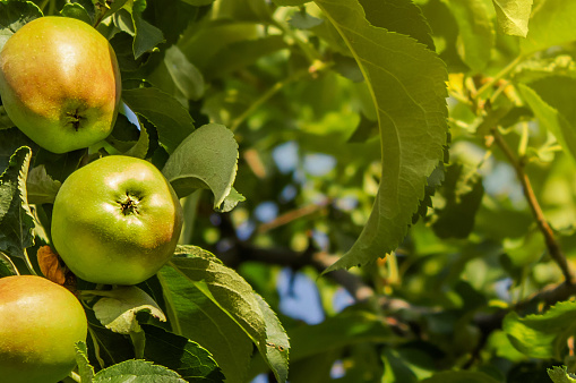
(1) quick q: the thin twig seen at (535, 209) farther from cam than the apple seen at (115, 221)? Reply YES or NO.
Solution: YES
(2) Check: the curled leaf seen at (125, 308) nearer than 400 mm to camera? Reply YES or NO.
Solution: NO
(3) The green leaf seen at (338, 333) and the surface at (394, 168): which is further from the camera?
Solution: Probably the green leaf seen at (338, 333).
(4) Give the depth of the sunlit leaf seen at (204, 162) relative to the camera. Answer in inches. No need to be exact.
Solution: 23 in or so.
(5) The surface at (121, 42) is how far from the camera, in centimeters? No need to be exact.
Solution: Roughly 63 cm from the viewpoint.
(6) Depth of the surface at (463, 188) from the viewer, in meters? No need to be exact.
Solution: Maybe 0.91 m.
